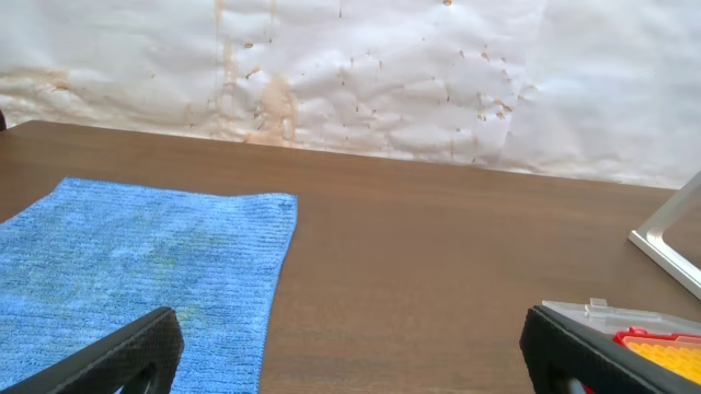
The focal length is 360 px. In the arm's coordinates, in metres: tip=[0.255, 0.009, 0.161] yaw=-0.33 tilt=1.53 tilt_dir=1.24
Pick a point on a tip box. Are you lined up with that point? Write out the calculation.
Tip box: at (657, 345)
Going straight down, the gripper lands: below the picture
Gap right in the picture ≈ 0.225 m
Gap up in the picture ≈ 0.111 m
Picture right, in the arm's axes = (cos(yaw), sin(yaw)) = (cos(-0.33), sin(-0.33)) = (0.946, -0.324)
Picture up, in the arm's axes = (-sin(yaw), cos(yaw)) = (0.324, 0.946)
Move = gap right × picture right + gap up × picture up = 0.225 × (0.946, -0.324) + 0.111 × (0.324, 0.946) = (0.249, 0.032) m
New position = tip + move = (0.255, 0.009) + (0.249, 0.032) = (0.504, 0.041) m
Length of the move = √(0.249² + 0.032²) = 0.251 m
Lined up (within 0.02 m)? 0.251 ≥ 0.02, so no
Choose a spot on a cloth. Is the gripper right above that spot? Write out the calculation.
Cloth: at (130, 263)
Going straight down, the gripper lands: below the picture
Gap right in the picture ≈ -0.196 m
Gap up in the picture ≈ 0.182 m
Picture right, in the arm's axes = (cos(yaw), sin(yaw)) = (cos(-0.33), sin(-0.33)) = (0.946, -0.324)
Picture up, in the arm's axes = (-sin(yaw), cos(yaw)) = (0.324, 0.946)
Move = gap right × picture right + gap up × picture up = -0.196 × (0.946, -0.324) + 0.182 × (0.324, 0.946) = (-0.126, 0.236) m
New position = tip + move = (0.255, 0.009) + (-0.126, 0.236) = (0.129, 0.245) m
Length of the move = √((-0.126)² + 0.236²) = 0.268 m
Lined up (within 0.02 m)? 0.268 ≥ 0.02, so no
